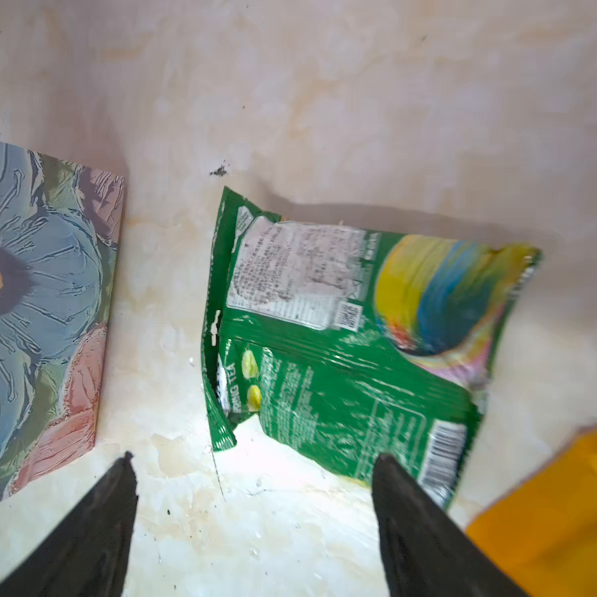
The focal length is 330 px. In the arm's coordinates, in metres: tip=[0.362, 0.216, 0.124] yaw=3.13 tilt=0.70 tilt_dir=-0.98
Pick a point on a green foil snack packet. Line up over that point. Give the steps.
Green foil snack packet: pixel (346, 362)
Spot straight below the gripper: (313, 408)
Offset right in the picture ≈ 0.016 m
Offset up in the picture ≈ 0.021 m
Picture right, in the arm's axes = (cos(yaw), sin(yaw)) = (cos(3.13), sin(3.13)) = (-1.000, 0.012)
Picture up, in the arm's axes = (-sin(yaw), cos(yaw)) = (-0.012, -1.000)
Move = offset right * picture right + offset up * picture up = 0.016 * (-1.000, 0.012) + 0.021 * (-0.012, -1.000) = (-0.016, -0.021) m
Target = tip + move = (0.362, 0.216) + (-0.016, -0.021) = (0.346, 0.195) m
Distance to move = sqrt((-0.016)^2 + (-0.021)^2) = 0.026 m
Lined up to begin with (within 0.02 m)? 0.026 >= 0.02, so no
